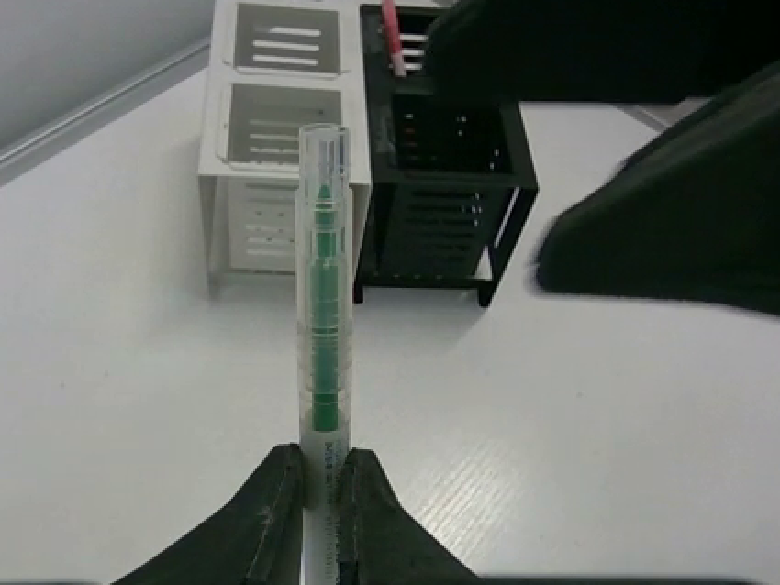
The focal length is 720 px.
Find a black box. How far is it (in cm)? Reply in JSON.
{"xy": [452, 197], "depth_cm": 46.8}
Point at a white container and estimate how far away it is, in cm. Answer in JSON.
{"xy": [285, 55], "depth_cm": 55.9}
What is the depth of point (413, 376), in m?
0.524
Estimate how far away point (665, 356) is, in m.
0.556
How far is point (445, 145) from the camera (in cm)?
52.6
